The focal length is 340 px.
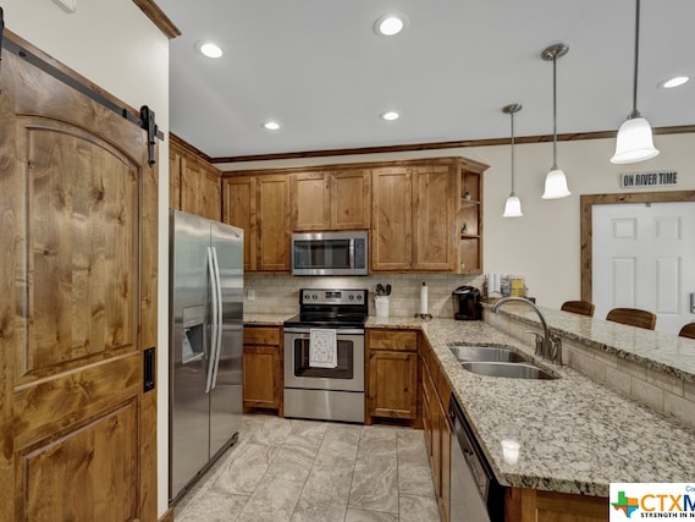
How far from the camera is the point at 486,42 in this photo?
1.99 metres

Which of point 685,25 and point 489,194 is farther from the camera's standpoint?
point 489,194

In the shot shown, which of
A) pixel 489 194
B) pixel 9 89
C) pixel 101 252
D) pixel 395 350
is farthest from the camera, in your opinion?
pixel 489 194

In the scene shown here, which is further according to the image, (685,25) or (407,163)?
(407,163)

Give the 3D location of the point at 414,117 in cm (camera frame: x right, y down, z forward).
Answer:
(58, -125, 299)

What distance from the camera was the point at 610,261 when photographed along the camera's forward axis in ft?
11.3

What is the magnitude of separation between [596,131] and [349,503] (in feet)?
12.6

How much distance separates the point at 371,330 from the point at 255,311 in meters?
1.52

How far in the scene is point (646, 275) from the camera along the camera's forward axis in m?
3.40

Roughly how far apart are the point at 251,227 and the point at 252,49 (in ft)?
6.42

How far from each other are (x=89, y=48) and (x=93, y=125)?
1.03 feet

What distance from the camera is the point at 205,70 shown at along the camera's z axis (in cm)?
220

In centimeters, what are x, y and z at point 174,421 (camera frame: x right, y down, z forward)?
(-100, 92, 190)

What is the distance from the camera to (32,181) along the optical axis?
3.53ft

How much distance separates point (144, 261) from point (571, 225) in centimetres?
376

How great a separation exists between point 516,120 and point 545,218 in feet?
3.50

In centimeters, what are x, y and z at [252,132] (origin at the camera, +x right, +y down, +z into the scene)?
(-93, -124, 325)

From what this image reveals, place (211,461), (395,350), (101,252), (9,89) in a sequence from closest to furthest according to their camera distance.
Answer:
(9,89) → (101,252) → (211,461) → (395,350)

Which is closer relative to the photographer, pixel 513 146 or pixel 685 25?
pixel 685 25

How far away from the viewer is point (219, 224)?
2415mm

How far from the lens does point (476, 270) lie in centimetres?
355

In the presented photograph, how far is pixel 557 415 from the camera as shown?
1.18 m

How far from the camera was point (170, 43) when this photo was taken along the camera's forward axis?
1925 millimetres
